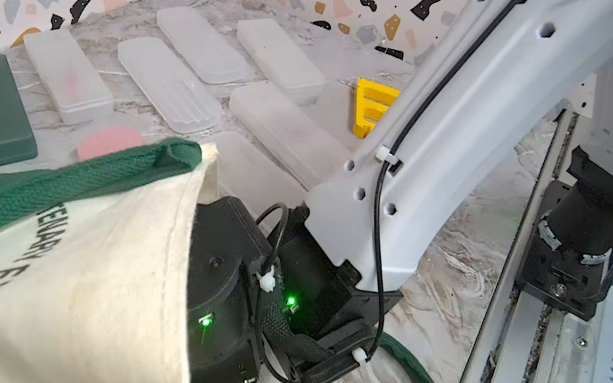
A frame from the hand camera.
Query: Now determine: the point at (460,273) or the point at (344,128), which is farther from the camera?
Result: the point at (344,128)
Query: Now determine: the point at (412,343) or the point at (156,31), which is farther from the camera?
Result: the point at (156,31)
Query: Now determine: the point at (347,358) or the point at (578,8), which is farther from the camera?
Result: the point at (347,358)
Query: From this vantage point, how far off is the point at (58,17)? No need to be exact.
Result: 707 mm
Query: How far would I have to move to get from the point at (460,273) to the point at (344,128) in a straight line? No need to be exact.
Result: 241 mm
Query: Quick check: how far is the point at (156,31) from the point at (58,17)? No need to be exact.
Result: 170 mm
